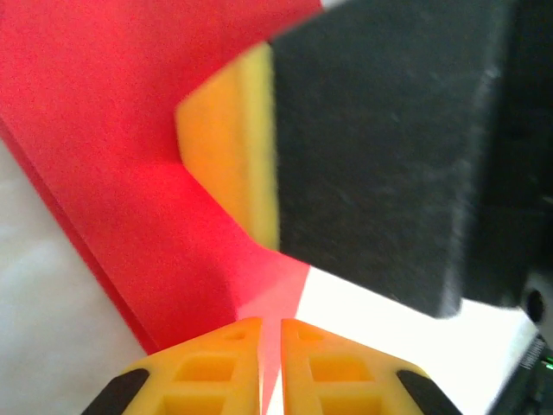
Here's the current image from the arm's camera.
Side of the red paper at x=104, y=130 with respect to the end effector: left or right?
left
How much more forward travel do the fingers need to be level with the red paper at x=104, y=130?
roughly 6 mm
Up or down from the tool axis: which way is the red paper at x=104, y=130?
up
